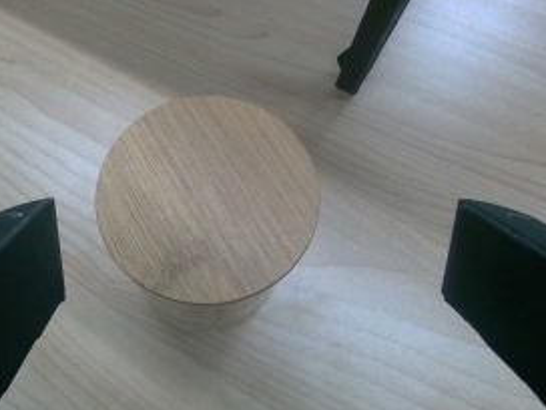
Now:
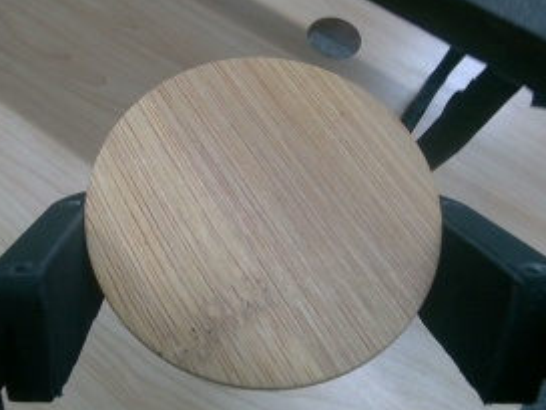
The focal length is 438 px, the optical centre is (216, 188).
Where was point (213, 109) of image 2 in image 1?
moved
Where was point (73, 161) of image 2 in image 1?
[18, 27]
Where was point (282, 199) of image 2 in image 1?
moved
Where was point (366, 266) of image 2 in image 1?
moved
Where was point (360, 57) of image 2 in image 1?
out of view
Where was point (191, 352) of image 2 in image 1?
moved
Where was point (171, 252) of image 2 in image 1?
moved
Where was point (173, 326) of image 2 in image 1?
moved
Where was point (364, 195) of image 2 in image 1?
moved
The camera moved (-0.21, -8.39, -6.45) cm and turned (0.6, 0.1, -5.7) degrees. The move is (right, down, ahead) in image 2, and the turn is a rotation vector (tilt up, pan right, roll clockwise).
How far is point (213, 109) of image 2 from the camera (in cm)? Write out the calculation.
Same point in image 1: it moved, so can't triangulate
Estimated depth: about 8.9 cm
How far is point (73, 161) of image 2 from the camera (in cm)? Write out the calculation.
Same point in image 1: (18, 27)
Lens distortion: small
With the camera's turn undone = (18, 27) rotated by (-0.6, -0.1, 5.7) degrees = (35, 13)
Shift in y = 13 - 161 = -148 px
Pixels from centre = 13 - 188 = -175 px
Depth = (focal length * move down - pixels from centre * move ahead) / shift = (438 * (-8.39) - (-175) * (-6.45)) / (-148) = (-3674.82 - 1128.75) / (-148) = -4803.57 / (-148) = 32.5 cm
